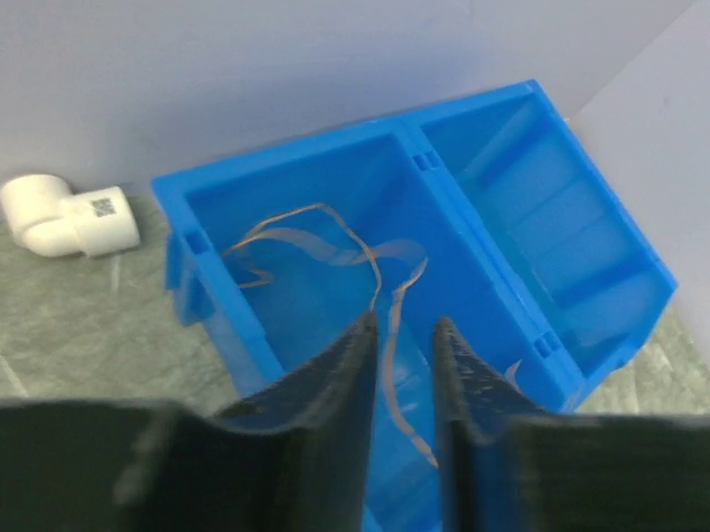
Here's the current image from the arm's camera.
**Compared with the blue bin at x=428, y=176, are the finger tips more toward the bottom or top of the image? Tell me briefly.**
The finger tips are closer to the bottom edge than the blue bin at x=428, y=176.

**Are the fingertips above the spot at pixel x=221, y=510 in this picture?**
Yes.

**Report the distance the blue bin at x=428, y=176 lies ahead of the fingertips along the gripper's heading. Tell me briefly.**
0.151 m ahead.

